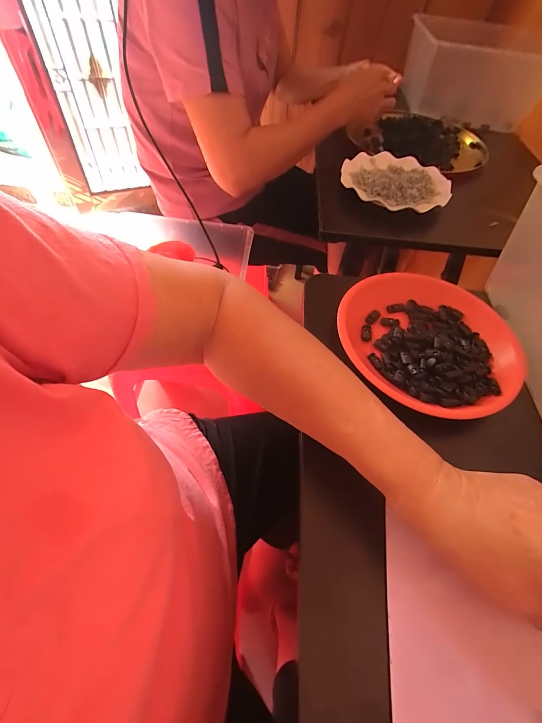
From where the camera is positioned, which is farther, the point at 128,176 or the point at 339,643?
the point at 128,176

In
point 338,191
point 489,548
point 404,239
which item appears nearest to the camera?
point 489,548

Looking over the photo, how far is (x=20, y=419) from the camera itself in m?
0.149

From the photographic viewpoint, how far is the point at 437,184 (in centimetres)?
55.0

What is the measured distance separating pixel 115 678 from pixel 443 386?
0.320 meters

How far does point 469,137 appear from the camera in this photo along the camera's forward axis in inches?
27.84

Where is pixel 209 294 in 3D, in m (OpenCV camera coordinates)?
(-0.049, -0.053, 0.258)

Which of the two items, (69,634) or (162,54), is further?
(162,54)

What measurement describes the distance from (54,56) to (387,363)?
1587 mm

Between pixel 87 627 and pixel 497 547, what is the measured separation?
8.71 inches

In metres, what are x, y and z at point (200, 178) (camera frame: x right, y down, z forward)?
(-0.155, -0.403, 0.717)

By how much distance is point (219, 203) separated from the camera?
763 mm

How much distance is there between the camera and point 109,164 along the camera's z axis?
4.884 feet

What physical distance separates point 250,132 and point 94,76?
3.840 ft

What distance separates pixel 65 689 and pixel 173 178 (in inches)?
31.90

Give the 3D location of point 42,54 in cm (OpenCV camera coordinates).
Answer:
(-78.0, -105.1, 111.3)

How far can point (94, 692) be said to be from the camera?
0.493 feet

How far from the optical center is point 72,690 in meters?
0.144

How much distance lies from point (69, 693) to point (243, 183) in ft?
2.104

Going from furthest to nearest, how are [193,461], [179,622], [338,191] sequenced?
1. [338,191]
2. [193,461]
3. [179,622]

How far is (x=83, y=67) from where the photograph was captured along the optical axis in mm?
1196

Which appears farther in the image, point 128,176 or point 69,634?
point 128,176

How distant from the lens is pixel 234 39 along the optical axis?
1.724 feet
